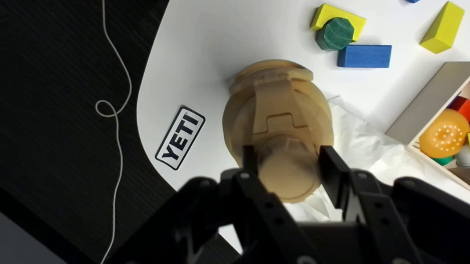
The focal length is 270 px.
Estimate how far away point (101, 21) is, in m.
1.107
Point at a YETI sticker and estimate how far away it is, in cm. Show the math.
Pixel: (188, 122)
Edges: (167, 131), (192, 144)
Apparent size = √((192 - 167)² + (144 - 131)²) = 28 px
Real size ≈ 4.3 cm
Distance from the camera = focal length × real size / apparent size = 270 × 4.3 / 28 = 41.5 cm
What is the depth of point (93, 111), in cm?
121.8
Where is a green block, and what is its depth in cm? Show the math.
Pixel: (333, 39)
Edges: (326, 23), (344, 47)
Apparent size = √((344 - 326)² + (47 - 23)²) = 30 px
Real size ≈ 3.9 cm
Distance from the camera = focal length × real size / apparent size = 270 × 3.9 / 30 = 35.1 cm
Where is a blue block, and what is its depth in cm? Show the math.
Pixel: (360, 56)
Edges: (364, 45), (364, 67)
Apparent size = 67 - 45 = 22 px
Real size ≈ 2.9 cm
Distance from the camera = focal length × real size / apparent size = 270 × 2.9 / 22 = 35.6 cm
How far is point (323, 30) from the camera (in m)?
0.349
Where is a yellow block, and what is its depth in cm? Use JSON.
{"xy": [439, 37], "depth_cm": 35.8}
